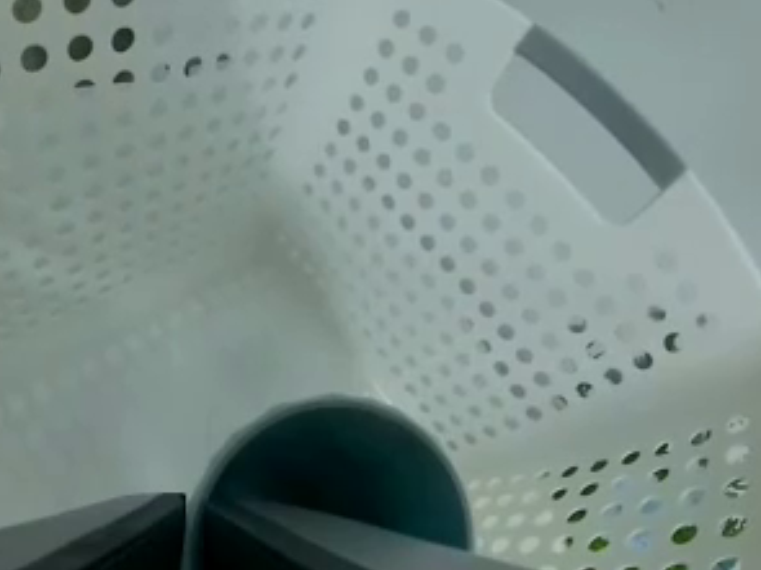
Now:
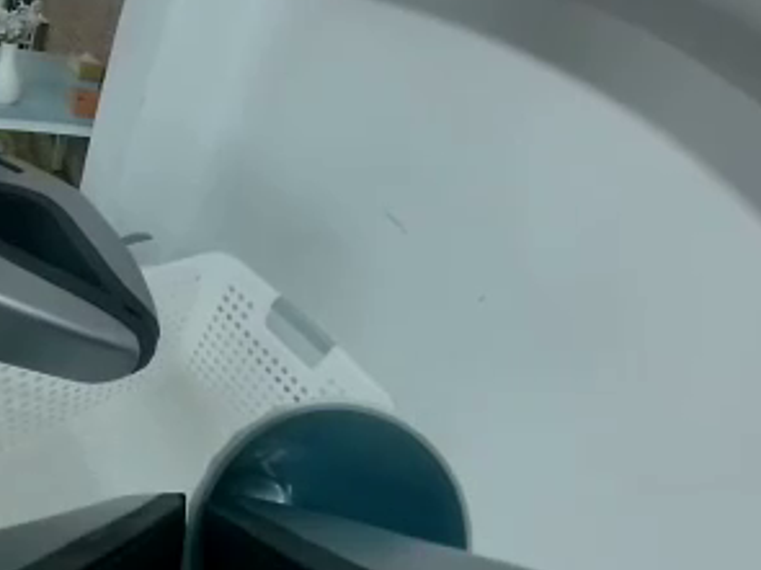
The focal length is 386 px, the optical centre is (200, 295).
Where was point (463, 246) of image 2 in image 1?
out of view
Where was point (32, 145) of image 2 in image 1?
hidden
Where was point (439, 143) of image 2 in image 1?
out of view
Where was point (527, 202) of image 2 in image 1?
out of view
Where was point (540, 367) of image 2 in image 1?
out of view
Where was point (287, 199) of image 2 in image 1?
out of view
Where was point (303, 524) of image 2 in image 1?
on the gripper
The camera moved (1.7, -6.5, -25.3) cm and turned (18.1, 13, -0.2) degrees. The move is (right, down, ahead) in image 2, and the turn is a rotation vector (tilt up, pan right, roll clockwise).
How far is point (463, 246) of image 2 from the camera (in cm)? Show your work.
In image 1: out of view, so can't triangulate
Depth by eye: about 45.9 cm
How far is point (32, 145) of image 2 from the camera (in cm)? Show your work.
In image 1: hidden, so can't triangulate
Depth by eye: about 248.6 cm
